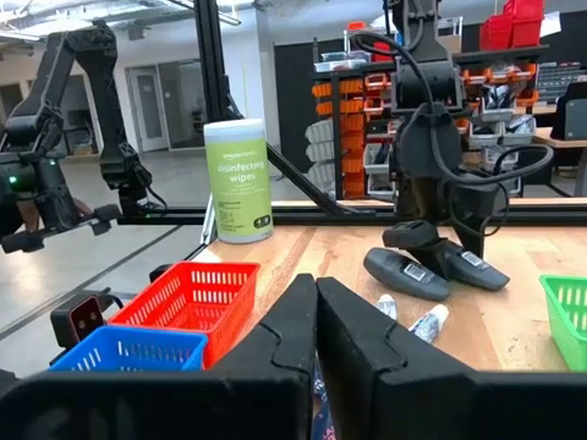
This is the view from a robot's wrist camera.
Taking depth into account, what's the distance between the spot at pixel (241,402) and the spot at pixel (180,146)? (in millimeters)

I get 5357 mm.

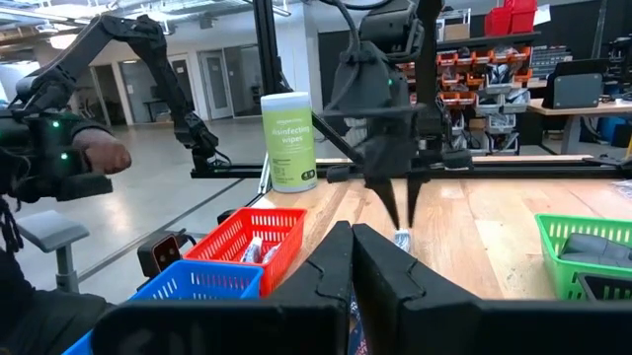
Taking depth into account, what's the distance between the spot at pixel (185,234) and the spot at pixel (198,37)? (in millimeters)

I get 4966 mm.

